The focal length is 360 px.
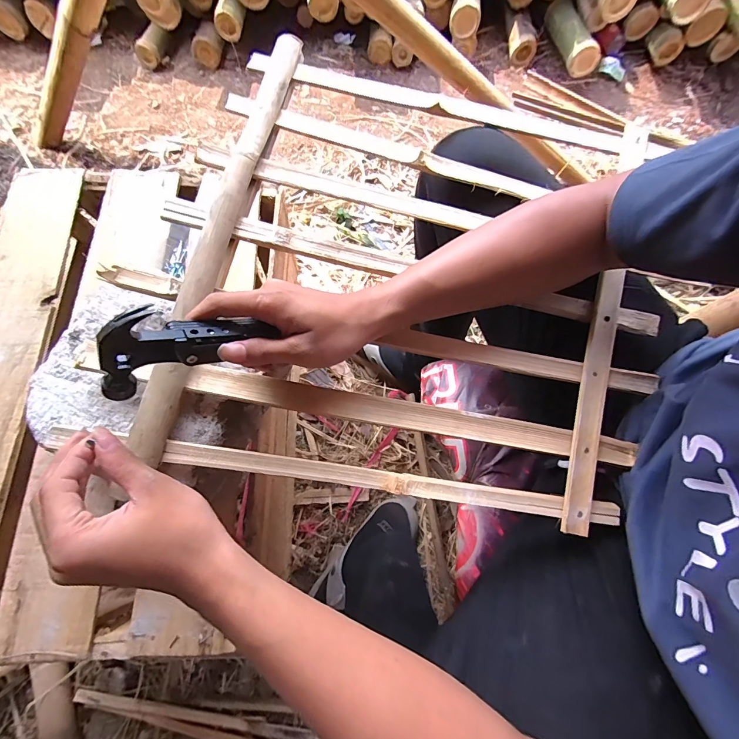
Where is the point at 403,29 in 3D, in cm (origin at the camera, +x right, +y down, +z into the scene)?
(6.1, -60.5, 63.9)

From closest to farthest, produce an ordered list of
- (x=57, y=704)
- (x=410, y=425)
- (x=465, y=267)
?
(x=465, y=267) < (x=410, y=425) < (x=57, y=704)

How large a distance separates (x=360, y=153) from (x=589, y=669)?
1.701ft

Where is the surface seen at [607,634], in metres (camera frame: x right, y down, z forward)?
(0.196, 0.219, 0.297)

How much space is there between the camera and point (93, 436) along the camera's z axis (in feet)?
0.81

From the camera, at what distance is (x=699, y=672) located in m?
0.23

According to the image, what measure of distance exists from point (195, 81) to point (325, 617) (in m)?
1.42

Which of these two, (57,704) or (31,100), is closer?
(57,704)

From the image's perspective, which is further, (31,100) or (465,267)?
(31,100)

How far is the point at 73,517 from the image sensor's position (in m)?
0.21

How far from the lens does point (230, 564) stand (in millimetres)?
234

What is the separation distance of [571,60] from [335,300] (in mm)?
1281

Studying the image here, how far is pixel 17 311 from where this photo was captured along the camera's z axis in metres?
0.44

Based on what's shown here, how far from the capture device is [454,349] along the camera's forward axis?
35.8cm

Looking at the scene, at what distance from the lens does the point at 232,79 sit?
1109 millimetres

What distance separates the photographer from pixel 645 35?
111.0 cm

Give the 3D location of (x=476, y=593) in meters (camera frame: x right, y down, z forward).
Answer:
(0.108, 0.225, 0.361)

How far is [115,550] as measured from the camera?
0.21 meters

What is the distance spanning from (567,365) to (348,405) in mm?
222

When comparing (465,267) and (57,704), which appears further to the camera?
(57,704)

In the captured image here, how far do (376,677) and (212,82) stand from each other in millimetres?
1458

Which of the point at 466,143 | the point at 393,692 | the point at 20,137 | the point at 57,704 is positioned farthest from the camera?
the point at 20,137

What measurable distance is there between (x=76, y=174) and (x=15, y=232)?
0.11 m
